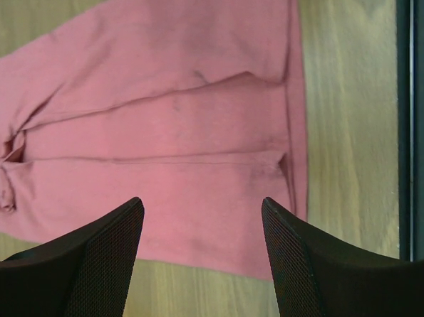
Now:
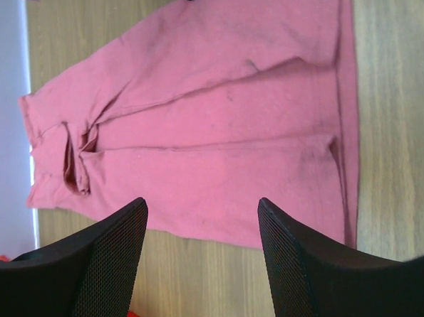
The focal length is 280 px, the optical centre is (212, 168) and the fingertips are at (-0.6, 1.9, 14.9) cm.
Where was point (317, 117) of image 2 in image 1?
[267, 132]
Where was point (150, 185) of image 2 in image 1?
[88, 200]
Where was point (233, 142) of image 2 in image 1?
[180, 155]
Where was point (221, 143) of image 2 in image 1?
[168, 156]
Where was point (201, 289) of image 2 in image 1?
[149, 305]
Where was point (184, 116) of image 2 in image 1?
[127, 125]
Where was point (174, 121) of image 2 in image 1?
[115, 131]
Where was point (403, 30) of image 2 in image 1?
[342, 30]
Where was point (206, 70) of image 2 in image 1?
[151, 78]
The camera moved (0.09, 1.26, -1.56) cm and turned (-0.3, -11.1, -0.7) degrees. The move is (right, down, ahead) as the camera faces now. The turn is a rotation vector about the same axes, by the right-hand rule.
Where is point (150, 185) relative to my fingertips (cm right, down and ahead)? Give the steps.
Match in image 1: (88, 200)
Lens distortion: small, but the parallax is too slight for a reliable depth
Depth ≈ 36.2 cm
Right of the camera = (x - centre x) · depth / focal length = (150 - 212) · 36.2 / 280 = -8.0 cm
Down from the camera = (y - centre y) · depth / focal length = (185 - 168) · 36.2 / 280 = 2.2 cm
From the fingertips = (right, down, depth) - fingertips = (-8.0, 2.2, 36.2) - (-0.6, 1.9, 14.9) = (-7.4, 0.3, 21.3) cm
If I closed now, would that point be between the fingertips? no
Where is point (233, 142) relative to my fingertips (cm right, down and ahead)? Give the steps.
Match in image 1: (180, 155)
Lens distortion: small
Without the rotation = (180, 155) rotated by (0.3, 11.1, 0.7) degrees = (235, 154)
Parallax in y = 154 - 142 = 12 px
Pixels from centre = 154 - 168 = -14 px
Depth = (focal length · move down - pixels from centre · move ahead) / parallax = (280 · 1.26 - (-14) · (-1.56)) / 12 = (352.8 - 21.84) / 12 = 330.96 / 12 = 27.6 cm
Right of the camera = (x - centre x) · depth / focal length = (233 - 212) · 27.6 / 280 = 2.1 cm
Down from the camera = (y - centre y) · depth / focal length = (142 - 168) · 27.6 / 280 = -2.6 cm
From the fingertips = (right, down, depth) - fingertips = (2.1, -2.6, 27.6) - (-0.6, 1.9, 14.9) = (2.7, -4.5, 12.7) cm
If I closed now, would that point be between the fingertips? no
